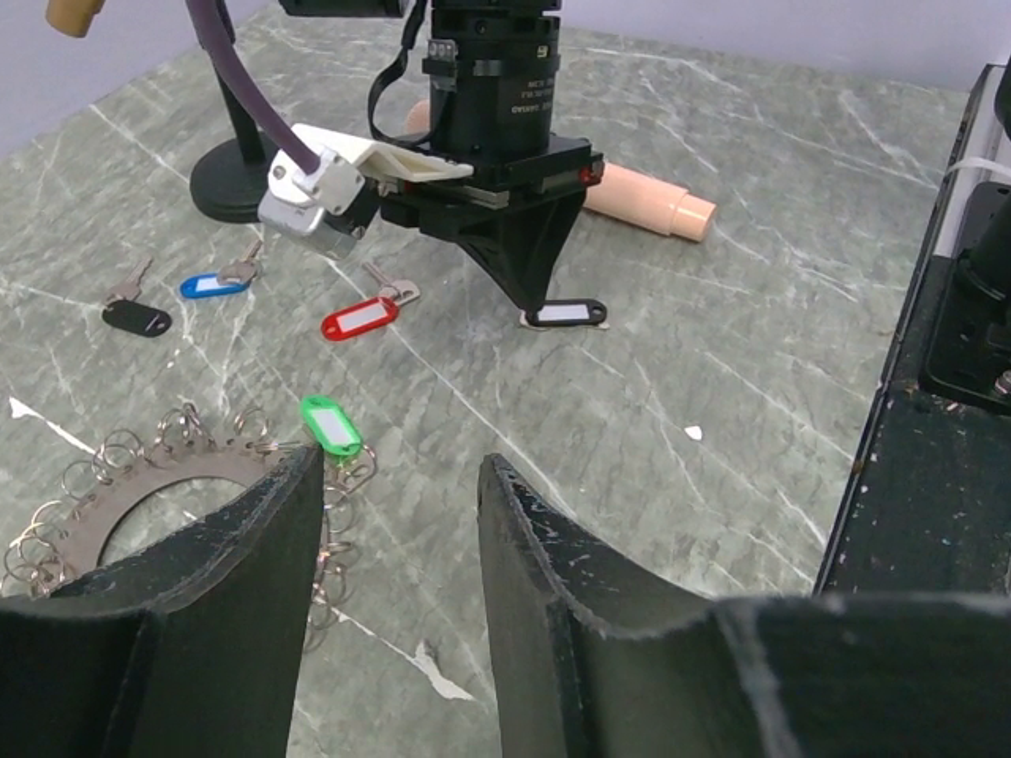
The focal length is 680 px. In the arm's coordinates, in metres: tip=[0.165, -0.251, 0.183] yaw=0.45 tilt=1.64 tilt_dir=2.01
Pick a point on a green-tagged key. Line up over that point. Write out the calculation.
Green-tagged key: at (329, 425)
Where the gripper would land: (450, 717)
Offset right in the picture ≈ -0.062 m
Offset up in the picture ≈ 0.145 m
Picture right, in the arm's axes = (cos(yaw), sin(yaw)) = (cos(0.45), sin(0.45)) = (0.900, 0.435)
Picture up, in the arm's axes = (-sin(yaw), cos(yaw)) = (-0.435, 0.900)
Move = offset right × picture right + offset up × picture up = -0.062 × (0.900, 0.435) + 0.145 × (-0.435, 0.900) = (-0.119, 0.104) m
Goal = tip + move = (0.165, -0.251) + (-0.119, 0.104) = (0.046, -0.147) m
Length of the move = √((-0.119)² + 0.104²) = 0.158 m
Lined up to begin with (within 0.02 m)? 0.158 ≥ 0.02, so no
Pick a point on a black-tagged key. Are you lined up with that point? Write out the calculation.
Black-tagged key: at (130, 315)
Where the gripper would land: (450, 717)
Offset right in the picture ≈ -0.206 m
Offset up in the picture ≈ 0.249 m
Picture right, in the arm's axes = (cos(yaw), sin(yaw)) = (cos(0.45), sin(0.45)) = (0.900, 0.435)
Picture up, in the arm's axes = (-sin(yaw), cos(yaw)) = (-0.435, 0.900)
Move = offset right × picture right + offset up × picture up = -0.206 × (0.900, 0.435) + 0.249 × (-0.435, 0.900) = (-0.294, 0.134) m
Goal = tip + move = (0.165, -0.251) + (-0.294, 0.134) = (-0.129, -0.117) m
Length of the move = √((-0.294)² + 0.134²) = 0.323 m
Lined up (within 0.02 m)? 0.323 ≥ 0.02, so no
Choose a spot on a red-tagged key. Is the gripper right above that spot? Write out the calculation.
Red-tagged key: at (357, 319)
Where the gripper would land: (450, 717)
Offset right in the picture ≈ -0.054 m
Offset up in the picture ≈ 0.231 m
Picture right, in the arm's axes = (cos(yaw), sin(yaw)) = (cos(0.45), sin(0.45)) = (0.900, 0.435)
Picture up, in the arm's axes = (-sin(yaw), cos(yaw)) = (-0.435, 0.900)
Move = offset right × picture right + offset up × picture up = -0.054 × (0.900, 0.435) + 0.231 × (-0.435, 0.900) = (-0.149, 0.184) m
Goal = tip + move = (0.165, -0.251) + (-0.149, 0.184) = (0.016, -0.067) m
Length of the move = √((-0.149)² + 0.184²) = 0.237 m
Lined up (within 0.02 m)? 0.237 ≥ 0.02, so no
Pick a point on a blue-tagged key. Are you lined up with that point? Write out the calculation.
Blue-tagged key: at (199, 288)
Where the gripper would land: (450, 717)
Offset right in the picture ≈ -0.165 m
Offset up in the picture ≈ 0.273 m
Picture right, in the arm's axes = (cos(yaw), sin(yaw)) = (cos(0.45), sin(0.45)) = (0.900, 0.435)
Picture up, in the arm's axes = (-sin(yaw), cos(yaw)) = (-0.435, 0.900)
Move = offset right × picture right + offset up × picture up = -0.165 × (0.900, 0.435) + 0.273 × (-0.435, 0.900) = (-0.267, 0.174) m
Goal = tip + move = (0.165, -0.251) + (-0.267, 0.174) = (-0.102, -0.077) m
Length of the move = √((-0.267)² + 0.174²) = 0.319 m
Lined up (within 0.02 m)? 0.319 ≥ 0.02, so no
